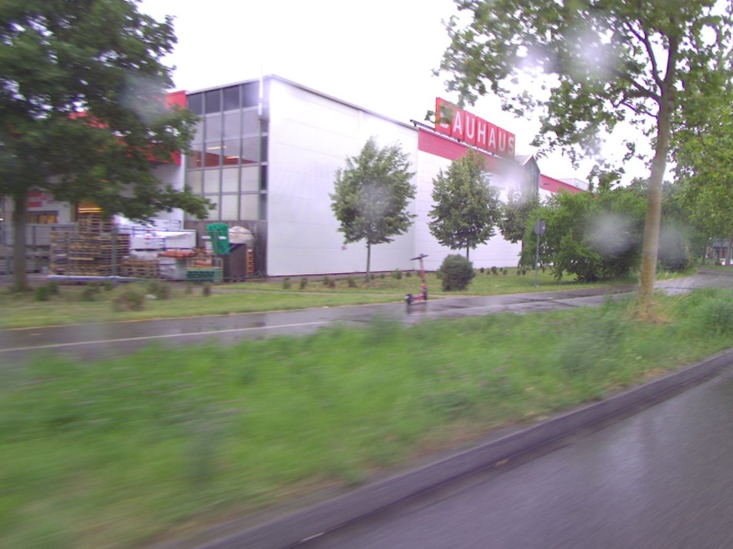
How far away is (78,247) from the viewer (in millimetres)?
21902

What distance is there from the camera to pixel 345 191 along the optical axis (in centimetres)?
2326

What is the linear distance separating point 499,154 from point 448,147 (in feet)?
31.1

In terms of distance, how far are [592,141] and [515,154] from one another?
33897 mm

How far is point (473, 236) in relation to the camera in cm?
3055

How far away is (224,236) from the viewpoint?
72.0ft

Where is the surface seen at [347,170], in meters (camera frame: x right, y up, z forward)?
(-0.78, 4.50, 24.22)

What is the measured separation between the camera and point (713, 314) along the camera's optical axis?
910 cm

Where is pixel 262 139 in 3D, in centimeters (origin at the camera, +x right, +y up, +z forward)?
(-466, 591, 2489)

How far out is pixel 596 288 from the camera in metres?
20.4

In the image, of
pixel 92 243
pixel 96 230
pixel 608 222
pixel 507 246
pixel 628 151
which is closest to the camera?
pixel 628 151

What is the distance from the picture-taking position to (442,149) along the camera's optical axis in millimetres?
36228

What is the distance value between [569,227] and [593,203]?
88.2 inches

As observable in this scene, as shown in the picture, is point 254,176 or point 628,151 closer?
point 628,151

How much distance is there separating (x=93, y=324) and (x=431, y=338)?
19.1 feet

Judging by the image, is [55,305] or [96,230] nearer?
[55,305]

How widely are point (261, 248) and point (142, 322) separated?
15.0 meters

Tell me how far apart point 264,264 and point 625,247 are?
56.0 feet

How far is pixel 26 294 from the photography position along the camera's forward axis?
1609 centimetres

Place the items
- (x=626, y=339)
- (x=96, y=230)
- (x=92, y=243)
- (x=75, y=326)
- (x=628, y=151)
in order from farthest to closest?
1. (x=96, y=230)
2. (x=92, y=243)
3. (x=628, y=151)
4. (x=75, y=326)
5. (x=626, y=339)

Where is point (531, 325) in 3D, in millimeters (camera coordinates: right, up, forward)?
(2884, -860, 9222)

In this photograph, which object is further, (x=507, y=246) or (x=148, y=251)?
(x=507, y=246)

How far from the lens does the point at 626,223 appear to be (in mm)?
24324
